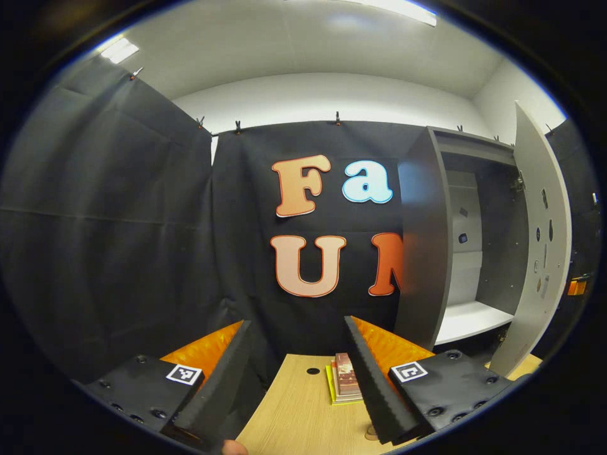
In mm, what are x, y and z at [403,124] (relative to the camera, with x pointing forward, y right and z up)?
(961, 607, 705)

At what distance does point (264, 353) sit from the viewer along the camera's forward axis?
0.963 metres

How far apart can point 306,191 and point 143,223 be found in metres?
0.735

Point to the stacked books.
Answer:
(344,378)

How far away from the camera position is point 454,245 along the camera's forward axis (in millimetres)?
643

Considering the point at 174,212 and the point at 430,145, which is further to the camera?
the point at 174,212

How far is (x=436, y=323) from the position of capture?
0.391m

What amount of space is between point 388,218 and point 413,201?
27.4cm

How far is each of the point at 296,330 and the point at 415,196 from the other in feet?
2.932

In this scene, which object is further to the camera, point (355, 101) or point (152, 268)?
point (355, 101)

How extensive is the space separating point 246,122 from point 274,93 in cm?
79.0

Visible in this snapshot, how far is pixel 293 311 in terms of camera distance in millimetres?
931

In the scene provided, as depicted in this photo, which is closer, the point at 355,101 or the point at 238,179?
the point at 238,179

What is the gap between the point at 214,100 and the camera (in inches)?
61.01

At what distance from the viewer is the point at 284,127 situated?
1058 mm

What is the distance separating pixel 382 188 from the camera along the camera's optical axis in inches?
36.21

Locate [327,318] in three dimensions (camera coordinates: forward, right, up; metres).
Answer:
(0.888, 0.120, -0.504)

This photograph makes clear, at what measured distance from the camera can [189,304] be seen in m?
0.663
